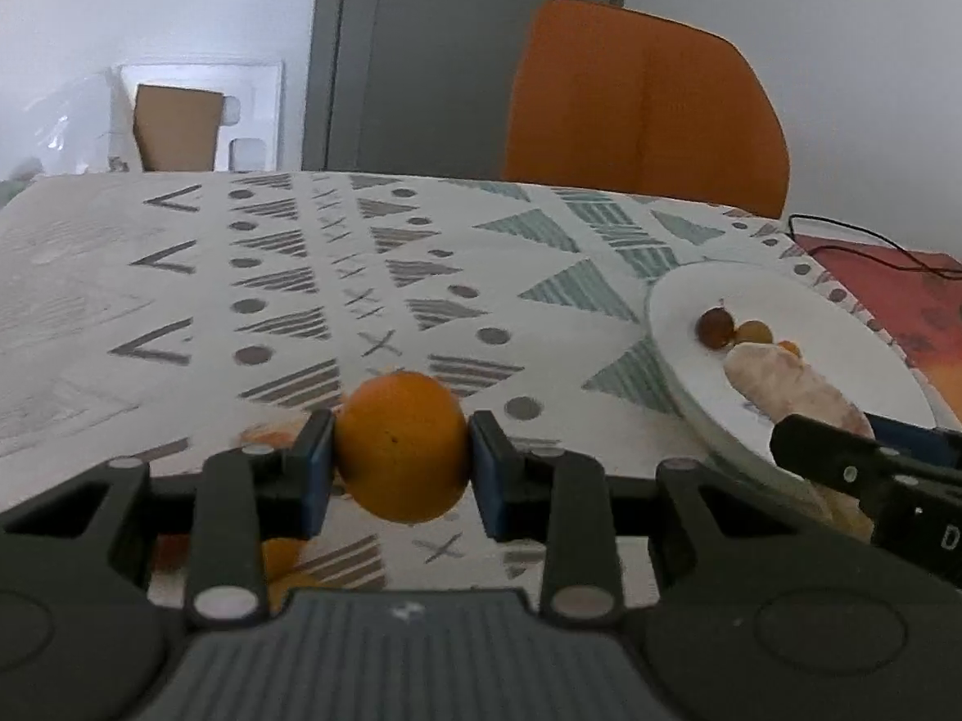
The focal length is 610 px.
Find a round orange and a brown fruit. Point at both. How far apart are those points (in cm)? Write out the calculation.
Round orange: pixel (400, 430), depth ≈ 13.1 cm
Brown fruit: pixel (714, 330), depth ≈ 34.6 cm
Difference in the image plane ≈ 19.3 cm
Depth difference = 34.6 - 13.1 = 21.5 cm
Total distance = √(difference in the image plane² + depth difference²) = √(19.3² + 21.5²) = 28.9 cm
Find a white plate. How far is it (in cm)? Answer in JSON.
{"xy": [842, 349], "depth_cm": 33.6}
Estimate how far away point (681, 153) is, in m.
0.815
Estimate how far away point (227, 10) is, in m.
1.470
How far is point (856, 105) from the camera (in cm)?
87.1
